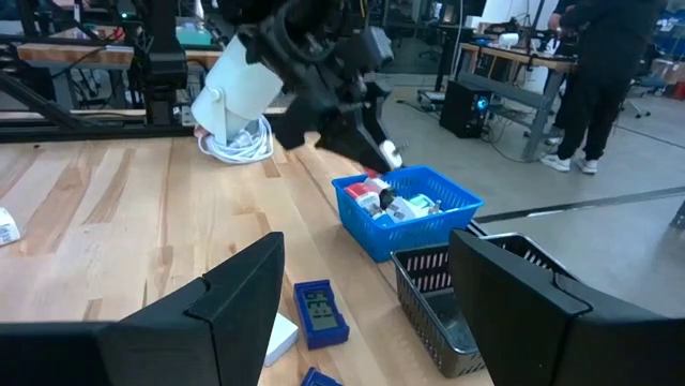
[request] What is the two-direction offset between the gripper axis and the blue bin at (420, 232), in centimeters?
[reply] Shift 7.5 centimeters to the right and 11.8 centimeters down.
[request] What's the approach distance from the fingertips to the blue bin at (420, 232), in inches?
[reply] Approximately 9.7 inches.
